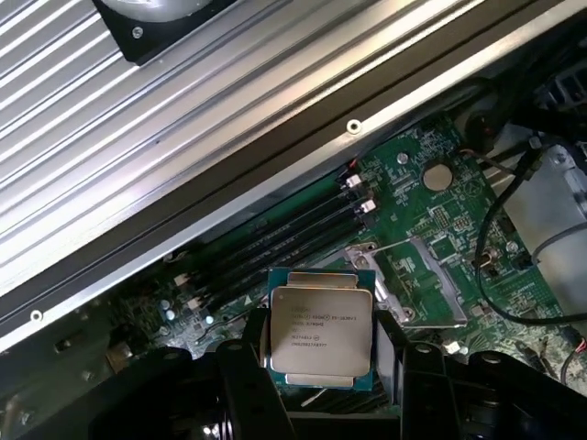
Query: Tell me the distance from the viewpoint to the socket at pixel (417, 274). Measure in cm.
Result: Roughly 26.8 cm
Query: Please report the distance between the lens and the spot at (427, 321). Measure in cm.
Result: Roughly 26.8 cm
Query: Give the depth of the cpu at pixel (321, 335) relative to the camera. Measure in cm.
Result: Roughly 13.7 cm
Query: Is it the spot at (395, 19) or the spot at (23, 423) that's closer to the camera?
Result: The spot at (23, 423)
